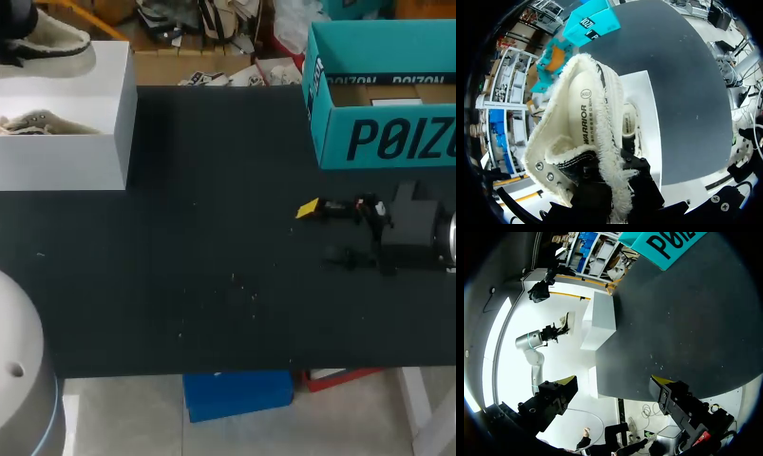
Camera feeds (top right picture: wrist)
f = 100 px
**Can you see whether the surface at <654, 167> or the surface at <583, 131> is farther from the camera?**
surface at <654, 167>

**Could you work out the distance between the surface at <626, 55> and the shoe located at <586, 121> (centimeters)?**
38.0

**From the camera, how far is the shoe located at <586, 121> (centimeters)?**
11.4

**Tell me how far into the scene the surface at <553, 43> sits, measured from the camera. Measure in centimeters.**
112.9

**Can you tell how far the surface at <656, 112> is from the camera (centimeters)?**
32.5

